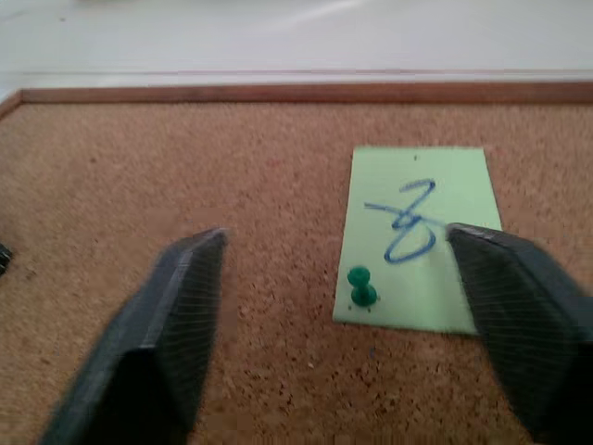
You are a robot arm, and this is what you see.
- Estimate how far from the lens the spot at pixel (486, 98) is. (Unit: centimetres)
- 17.8 centimetres
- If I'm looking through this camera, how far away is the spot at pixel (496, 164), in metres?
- 0.149 metres
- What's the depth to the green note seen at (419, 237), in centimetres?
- 13.1 centimetres
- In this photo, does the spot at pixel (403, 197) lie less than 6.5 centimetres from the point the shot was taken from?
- Nope
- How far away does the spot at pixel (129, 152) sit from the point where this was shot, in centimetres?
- 20.0 centimetres
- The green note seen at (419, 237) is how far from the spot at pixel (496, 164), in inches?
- 2.0 inches
